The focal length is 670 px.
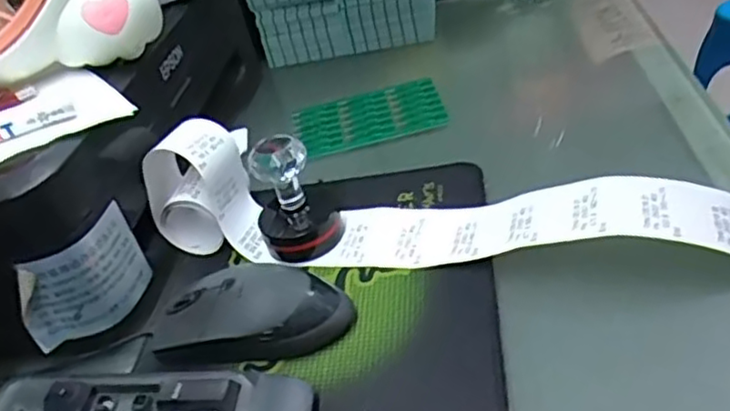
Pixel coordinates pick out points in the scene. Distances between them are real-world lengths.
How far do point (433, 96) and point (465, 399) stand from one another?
0.310 metres

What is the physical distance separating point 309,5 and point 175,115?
8.95 inches

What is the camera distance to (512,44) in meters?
0.714

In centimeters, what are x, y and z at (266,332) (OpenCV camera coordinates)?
(-5.3, 6.8, 36.0)

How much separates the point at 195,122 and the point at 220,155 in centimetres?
3.3

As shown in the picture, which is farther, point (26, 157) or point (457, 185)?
point (457, 185)

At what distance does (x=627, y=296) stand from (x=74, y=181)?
30.6 centimetres

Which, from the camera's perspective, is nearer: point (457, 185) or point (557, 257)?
point (557, 257)

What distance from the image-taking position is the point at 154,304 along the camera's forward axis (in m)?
0.427

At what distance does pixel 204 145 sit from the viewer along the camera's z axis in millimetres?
442

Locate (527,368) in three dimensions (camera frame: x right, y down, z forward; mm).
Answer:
(80, 80, 331)

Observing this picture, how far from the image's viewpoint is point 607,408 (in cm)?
30.5

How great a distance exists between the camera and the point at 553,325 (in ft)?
1.132

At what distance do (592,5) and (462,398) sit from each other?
18.97 inches

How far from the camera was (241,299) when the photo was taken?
364 millimetres

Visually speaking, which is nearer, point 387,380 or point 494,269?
point 387,380

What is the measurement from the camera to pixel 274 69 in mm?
715

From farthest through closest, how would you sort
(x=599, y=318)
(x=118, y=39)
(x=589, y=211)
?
1. (x=118, y=39)
2. (x=589, y=211)
3. (x=599, y=318)

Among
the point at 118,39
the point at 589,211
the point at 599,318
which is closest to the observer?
the point at 599,318

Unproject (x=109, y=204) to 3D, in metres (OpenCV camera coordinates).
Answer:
(-0.152, -0.001, 0.403)

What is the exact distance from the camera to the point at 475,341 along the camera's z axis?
35.1 centimetres

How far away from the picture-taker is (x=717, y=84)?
1.298 m

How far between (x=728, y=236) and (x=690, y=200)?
1.16 inches
